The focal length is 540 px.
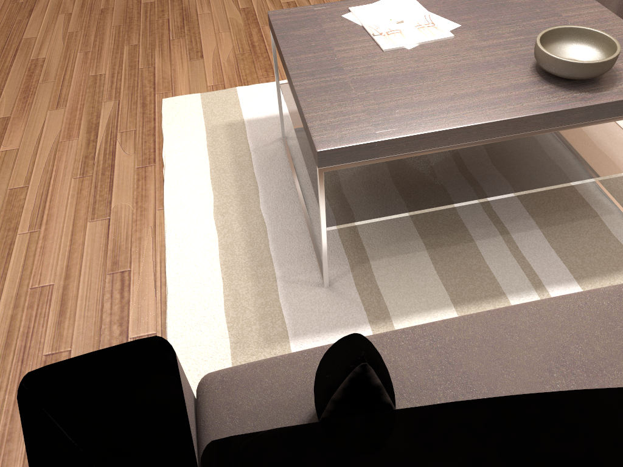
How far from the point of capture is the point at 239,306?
171 centimetres

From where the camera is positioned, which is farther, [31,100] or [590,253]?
[31,100]

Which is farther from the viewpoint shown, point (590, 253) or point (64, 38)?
point (64, 38)

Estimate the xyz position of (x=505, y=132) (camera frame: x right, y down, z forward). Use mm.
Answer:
(517, -269, 1440)

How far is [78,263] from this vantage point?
189 cm

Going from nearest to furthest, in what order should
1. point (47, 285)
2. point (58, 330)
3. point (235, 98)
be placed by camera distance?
point (58, 330), point (47, 285), point (235, 98)

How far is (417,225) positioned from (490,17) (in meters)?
0.75

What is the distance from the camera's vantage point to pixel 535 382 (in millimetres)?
881

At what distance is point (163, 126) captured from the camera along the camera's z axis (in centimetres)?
245

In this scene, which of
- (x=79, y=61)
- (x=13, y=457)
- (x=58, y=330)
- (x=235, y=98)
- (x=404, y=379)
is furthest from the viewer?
(x=79, y=61)

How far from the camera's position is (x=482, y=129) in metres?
1.41

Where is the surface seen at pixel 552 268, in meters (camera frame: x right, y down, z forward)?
(0.78, 0.11, 1.76)

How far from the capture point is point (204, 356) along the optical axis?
160 cm

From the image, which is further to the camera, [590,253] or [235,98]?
[235,98]

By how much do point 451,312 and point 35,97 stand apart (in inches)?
89.8

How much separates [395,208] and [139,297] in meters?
0.88

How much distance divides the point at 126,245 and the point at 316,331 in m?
0.79

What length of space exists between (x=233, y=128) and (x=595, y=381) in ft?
6.13

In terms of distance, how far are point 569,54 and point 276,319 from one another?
1179mm

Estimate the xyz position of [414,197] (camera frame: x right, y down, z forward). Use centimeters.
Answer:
(31, -11, 164)

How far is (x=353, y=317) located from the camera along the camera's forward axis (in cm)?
167

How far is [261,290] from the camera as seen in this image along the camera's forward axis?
1.76 meters

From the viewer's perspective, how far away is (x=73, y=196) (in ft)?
7.05
